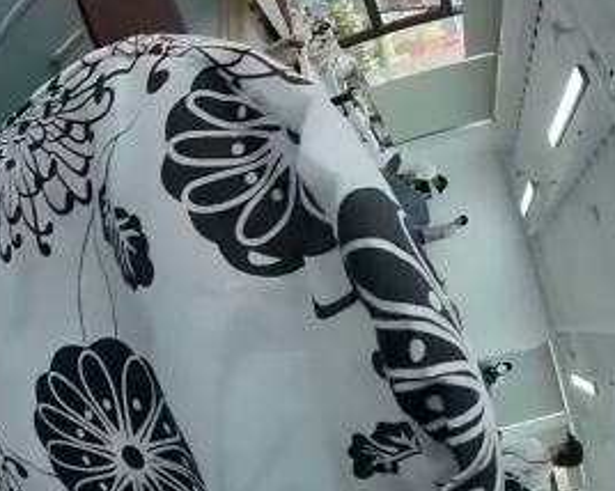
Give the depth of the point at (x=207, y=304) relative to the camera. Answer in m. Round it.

0.14 m.

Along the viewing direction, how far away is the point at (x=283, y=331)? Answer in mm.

123 mm.

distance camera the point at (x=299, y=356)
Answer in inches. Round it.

5 in.

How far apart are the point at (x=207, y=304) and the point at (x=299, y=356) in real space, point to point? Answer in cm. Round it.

4 cm.

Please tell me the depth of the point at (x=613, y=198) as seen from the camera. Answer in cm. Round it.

250 cm.

